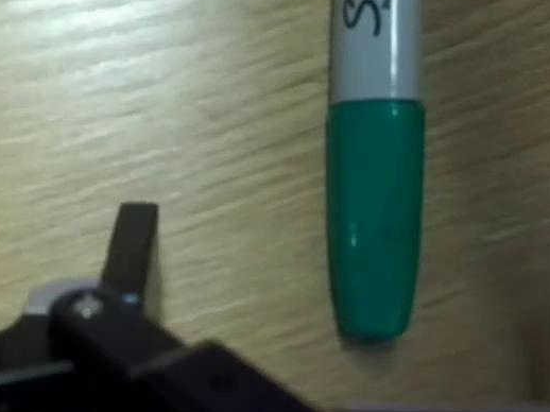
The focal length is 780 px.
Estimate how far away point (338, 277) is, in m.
0.174
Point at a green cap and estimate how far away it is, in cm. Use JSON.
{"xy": [375, 127], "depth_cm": 17.0}
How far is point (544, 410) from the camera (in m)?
0.186
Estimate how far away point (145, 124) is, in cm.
18.2
